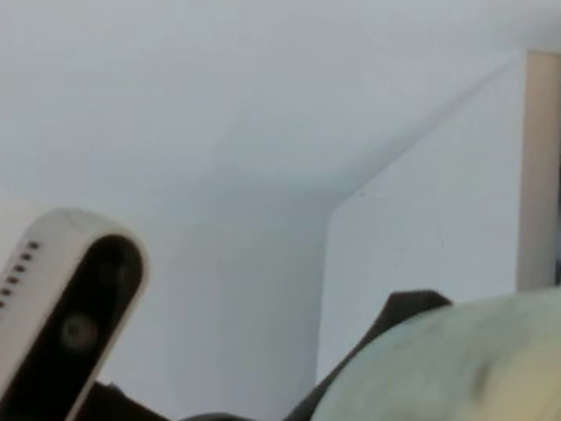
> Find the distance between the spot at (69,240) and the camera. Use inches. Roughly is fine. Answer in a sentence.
The distance between the lens and the spot at (69,240) is 8 in.
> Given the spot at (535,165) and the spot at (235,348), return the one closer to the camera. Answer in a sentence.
Between the spot at (535,165) and the spot at (235,348), the one more in the foreground is the spot at (535,165).
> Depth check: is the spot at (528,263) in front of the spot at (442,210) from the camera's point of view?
yes
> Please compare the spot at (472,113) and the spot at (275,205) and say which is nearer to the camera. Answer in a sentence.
Checking the spot at (472,113) against the spot at (275,205), the one with less depth is the spot at (472,113).
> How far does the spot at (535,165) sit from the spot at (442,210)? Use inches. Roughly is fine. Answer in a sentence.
Measured point to point, the spot at (442,210) and the spot at (535,165) are 6 in apart.
